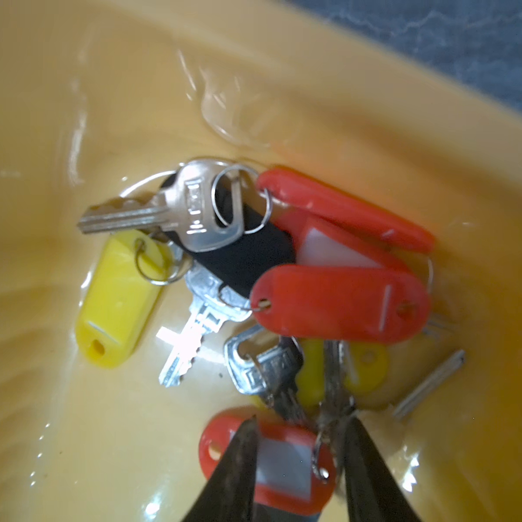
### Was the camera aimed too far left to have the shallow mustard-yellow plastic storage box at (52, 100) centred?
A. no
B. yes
A

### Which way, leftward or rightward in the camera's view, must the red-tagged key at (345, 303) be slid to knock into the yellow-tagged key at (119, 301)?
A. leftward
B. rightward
A

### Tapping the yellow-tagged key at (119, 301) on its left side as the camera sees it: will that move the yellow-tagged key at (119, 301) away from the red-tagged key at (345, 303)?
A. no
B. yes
A

